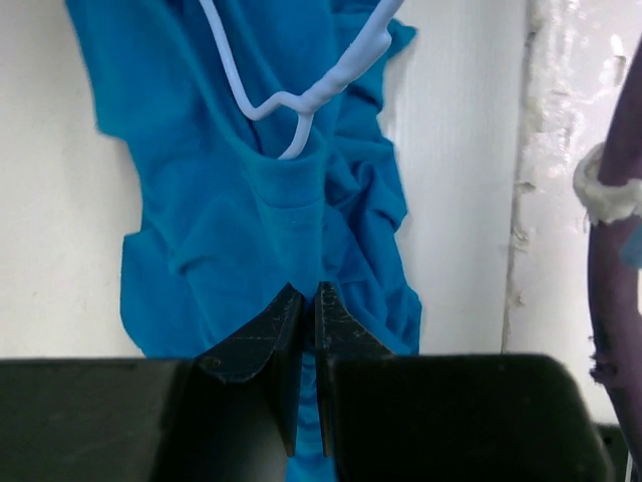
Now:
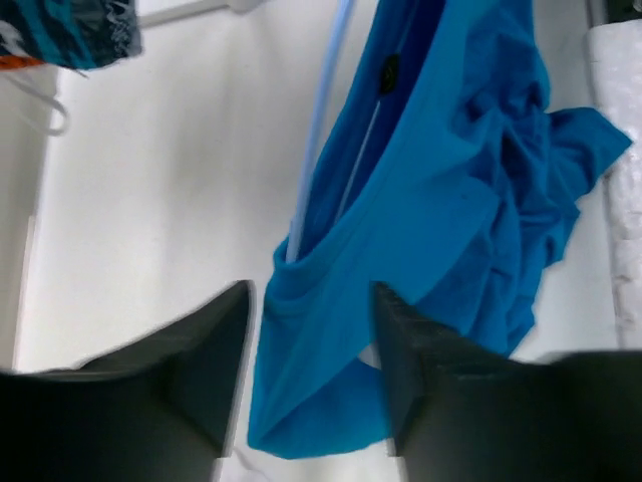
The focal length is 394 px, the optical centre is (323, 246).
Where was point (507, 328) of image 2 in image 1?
[374, 258]
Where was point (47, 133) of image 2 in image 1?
out of view
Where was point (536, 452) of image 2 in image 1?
on the gripper
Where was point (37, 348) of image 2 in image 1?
out of view
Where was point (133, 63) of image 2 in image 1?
out of view
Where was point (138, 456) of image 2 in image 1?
on the gripper
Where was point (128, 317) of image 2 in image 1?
out of view
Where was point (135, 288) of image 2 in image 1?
out of view
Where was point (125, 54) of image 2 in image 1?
out of view
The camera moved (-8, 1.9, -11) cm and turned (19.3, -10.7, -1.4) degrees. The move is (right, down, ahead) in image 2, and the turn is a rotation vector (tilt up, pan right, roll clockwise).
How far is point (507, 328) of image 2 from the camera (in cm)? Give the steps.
Match in image 1: (374, 258)
Lens distortion: small
Corrected for the turn = (374, 258) rotated by (-19.3, 10.7, 1.4) degrees = (457, 404)
Shift in y = 404 - 328 = 76 px
Pixels from centre = 404 - 246 = 158 px
Depth = (focal length * move down - pixels from centre * move ahead) / shift = (394 * 1.9 - 158 * (-11)) / 76 = (748.6 - (-1738)) / 76 = 2486.6 / 76 = 32.7 cm
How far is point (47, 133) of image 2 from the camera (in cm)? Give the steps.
Match in image 1: out of view, so can't triangulate
Estimated depth: about 58.3 cm
